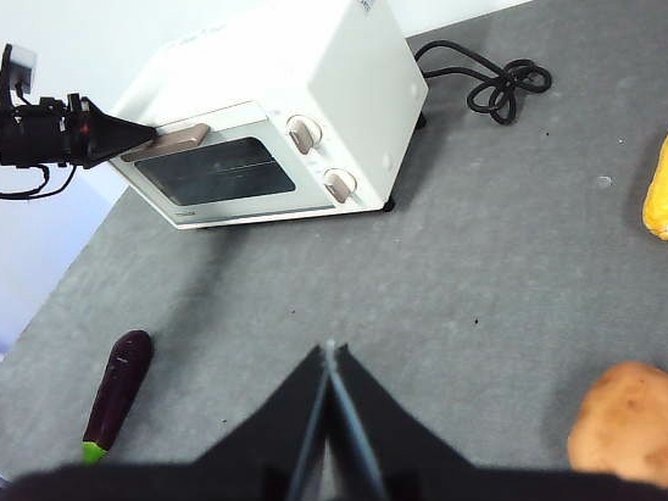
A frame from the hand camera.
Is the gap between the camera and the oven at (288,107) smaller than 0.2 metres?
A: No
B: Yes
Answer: A
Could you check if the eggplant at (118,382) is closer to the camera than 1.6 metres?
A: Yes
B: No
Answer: A
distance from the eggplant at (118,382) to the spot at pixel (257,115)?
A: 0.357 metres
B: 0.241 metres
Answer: A
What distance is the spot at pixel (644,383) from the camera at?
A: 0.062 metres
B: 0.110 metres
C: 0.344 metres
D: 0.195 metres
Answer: C
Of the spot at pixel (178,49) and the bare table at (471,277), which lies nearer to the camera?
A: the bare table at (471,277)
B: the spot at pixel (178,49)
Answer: A
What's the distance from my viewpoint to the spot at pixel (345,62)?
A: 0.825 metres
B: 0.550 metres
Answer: B
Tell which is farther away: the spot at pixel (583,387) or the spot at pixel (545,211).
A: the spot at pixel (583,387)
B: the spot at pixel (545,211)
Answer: B
